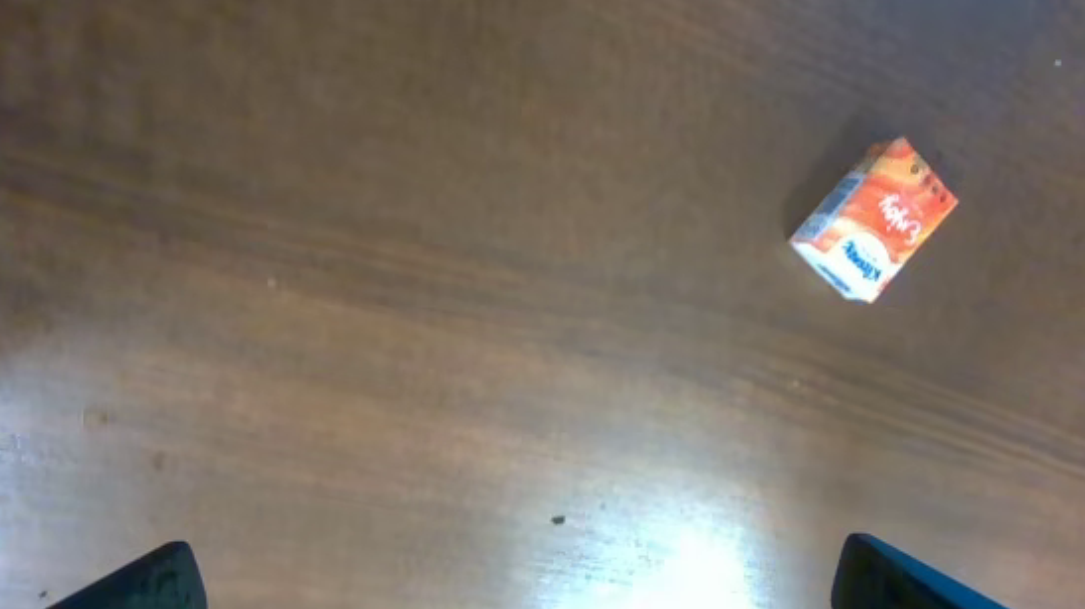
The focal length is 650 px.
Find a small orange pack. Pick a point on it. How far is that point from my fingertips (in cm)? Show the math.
Where the fingertips would meet: pixel (517, 574), depth: about 9.5 cm
Small orange pack: pixel (889, 203), depth: about 34.5 cm
Ahead = object depth - fingertip depth = 34.5 - 9.5 = 25.0 cm
Right of the fingertips: about 19.8 cm
Down from the fingertips: about -11.1 cm
Straight-line distance = sqrt(ahead^2 + right^2 + down^2) = sqrt(25.0^2 + 19.8^2 + (-11.1)^2) = 33.8 cm
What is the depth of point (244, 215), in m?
0.31
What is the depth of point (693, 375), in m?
0.38
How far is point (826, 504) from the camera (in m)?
0.41
